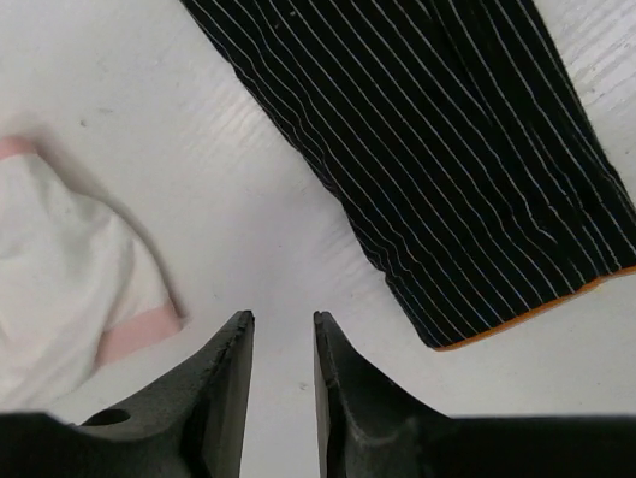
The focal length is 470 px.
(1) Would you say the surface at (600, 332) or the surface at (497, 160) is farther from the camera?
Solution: The surface at (600, 332)
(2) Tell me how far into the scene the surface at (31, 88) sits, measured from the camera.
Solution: 188 mm
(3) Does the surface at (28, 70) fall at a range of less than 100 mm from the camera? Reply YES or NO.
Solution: NO
